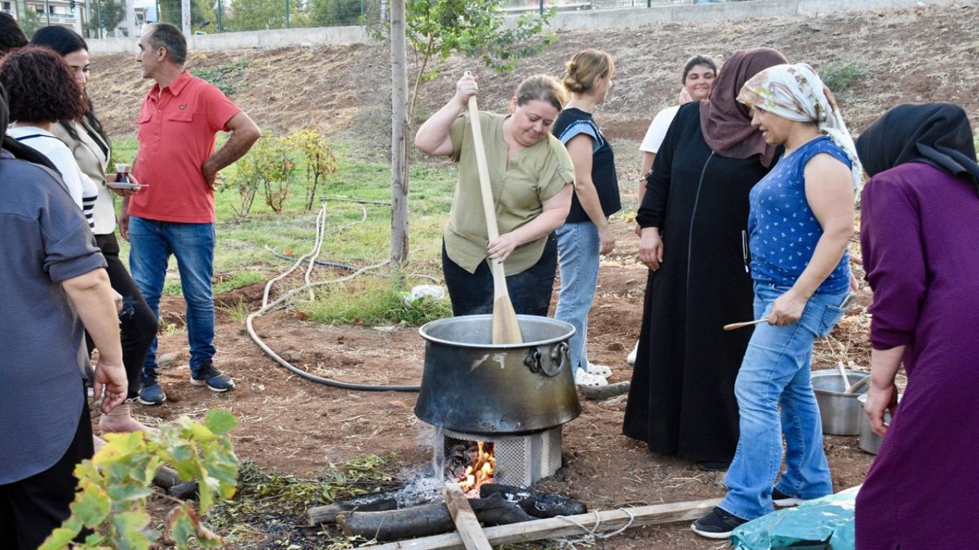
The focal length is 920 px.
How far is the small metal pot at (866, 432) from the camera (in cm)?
468.4
